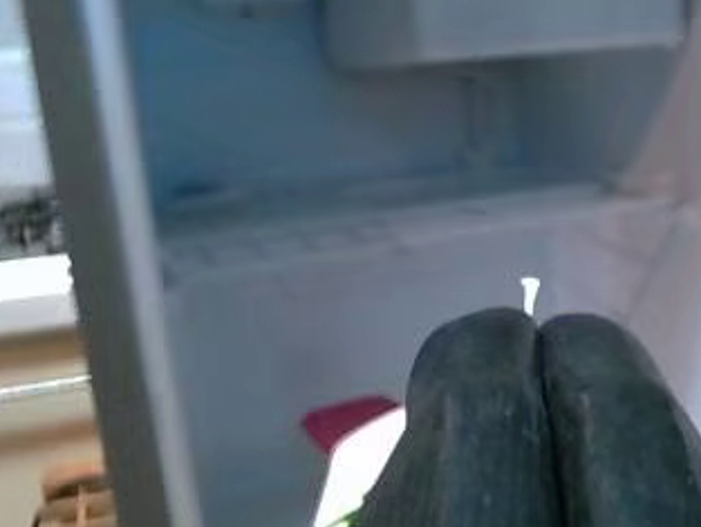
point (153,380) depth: 16.3 inches
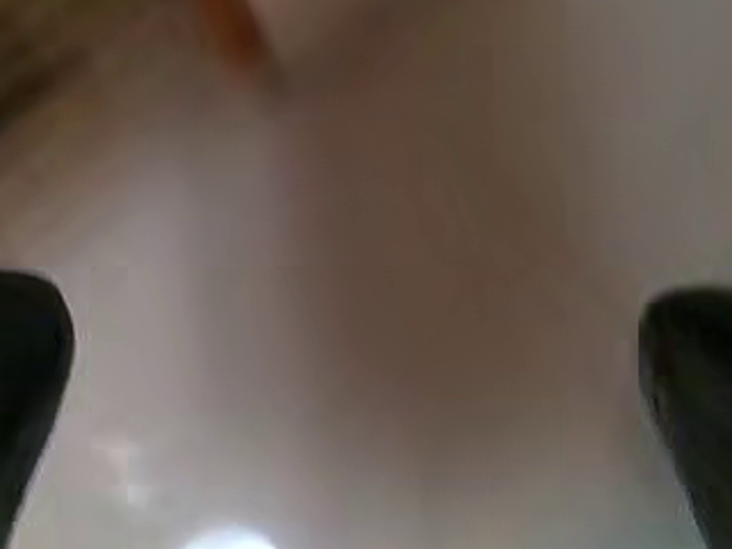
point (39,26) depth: 33.5 inches
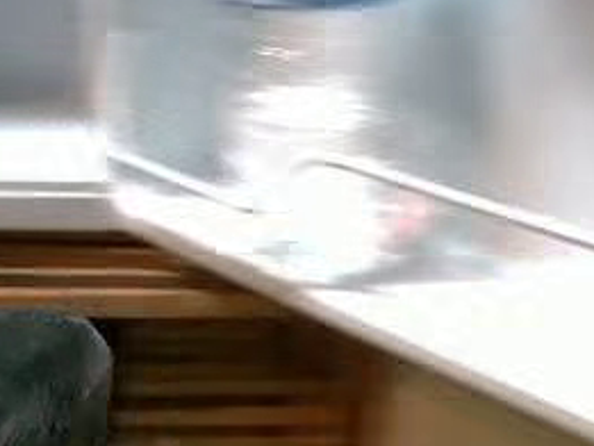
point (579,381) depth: 10.8 inches
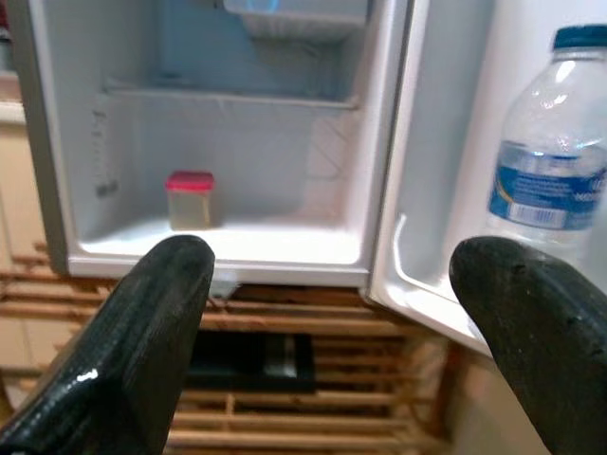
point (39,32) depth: 15.7 inches
